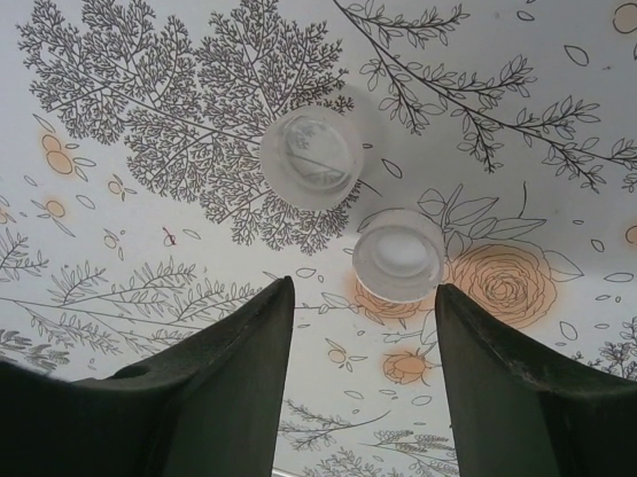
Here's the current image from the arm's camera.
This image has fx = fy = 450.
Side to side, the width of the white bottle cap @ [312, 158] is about 3.2 centimetres.
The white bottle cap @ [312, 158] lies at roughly 14.6 centimetres from the camera.
